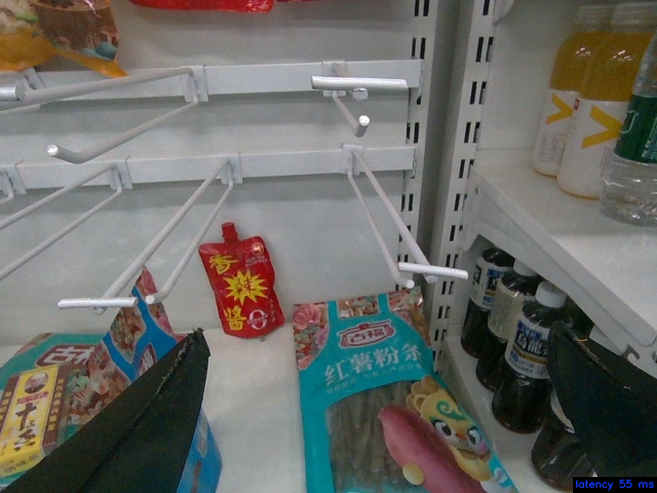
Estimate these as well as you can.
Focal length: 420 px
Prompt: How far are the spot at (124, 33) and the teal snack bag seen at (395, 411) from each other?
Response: 48.9 cm

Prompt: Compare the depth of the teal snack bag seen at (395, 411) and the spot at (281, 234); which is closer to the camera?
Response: The teal snack bag seen at (395, 411)

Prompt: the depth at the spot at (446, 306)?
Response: 68.2 cm

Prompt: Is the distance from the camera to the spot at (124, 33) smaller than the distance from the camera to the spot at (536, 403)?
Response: Yes

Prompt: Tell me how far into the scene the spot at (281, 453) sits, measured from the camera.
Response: 45.5 cm

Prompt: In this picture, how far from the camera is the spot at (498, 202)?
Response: 47.8 cm

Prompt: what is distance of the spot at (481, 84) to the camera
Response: 50.9 cm

